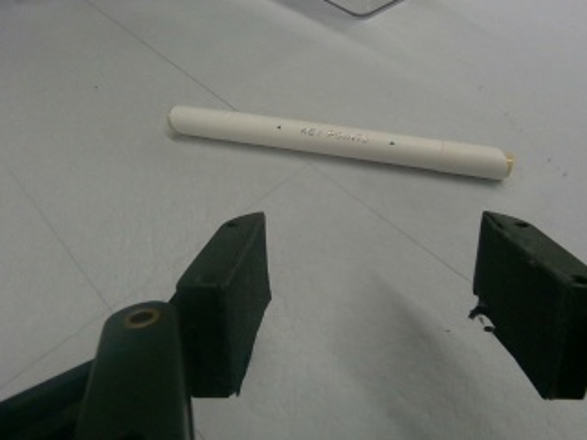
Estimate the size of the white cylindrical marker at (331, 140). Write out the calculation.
Physical size ≈ 14.6 cm
Edges: (167, 117), (512, 166)
Apparent size = √((512 - 167)² + (166 - 117)²) = 348 px
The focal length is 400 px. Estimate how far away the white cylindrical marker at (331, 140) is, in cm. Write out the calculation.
Depth = focal length · physical size / apparent size = 400 · 14.6 / 348 = 16.8 cm
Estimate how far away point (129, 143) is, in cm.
18.0
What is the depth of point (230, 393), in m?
0.073
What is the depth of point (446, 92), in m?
0.199
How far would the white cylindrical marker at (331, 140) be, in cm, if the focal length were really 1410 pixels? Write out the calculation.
Depth = focal length · physical size / apparent size = 1410 · 14.6 / 348 = 59.2 cm
